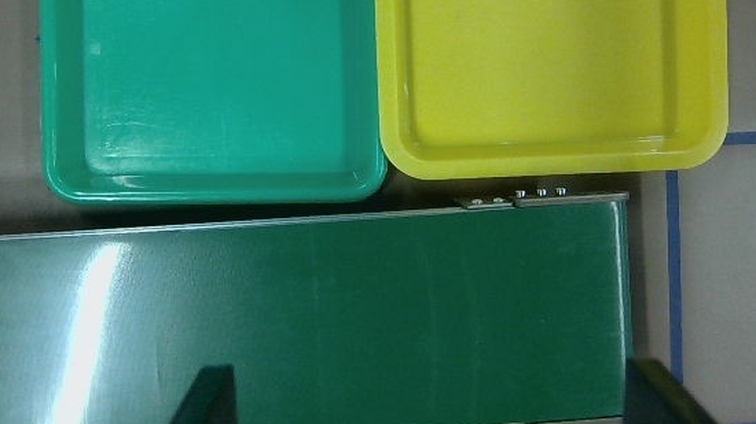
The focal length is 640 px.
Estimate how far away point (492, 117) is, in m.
0.505
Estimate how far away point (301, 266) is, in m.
0.432
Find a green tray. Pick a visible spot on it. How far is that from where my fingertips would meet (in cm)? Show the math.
Where the fingertips would meet: at (426, 381), depth ~ 16.0 cm
Green tray: at (208, 24), depth ~ 49.2 cm
Forward = object depth - fingertip depth = 49.2 - 16.0 = 33.2 cm
Right of the fingertips ~ -14.6 cm
Down from the fingertips ~ -15.2 cm
Total distance = sqrt(forward**2 + right**2 + down**2) = sqrt(33.2**2 + (-14.6)**2 + (-15.2)**2) = 39.3 cm
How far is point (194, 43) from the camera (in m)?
0.492
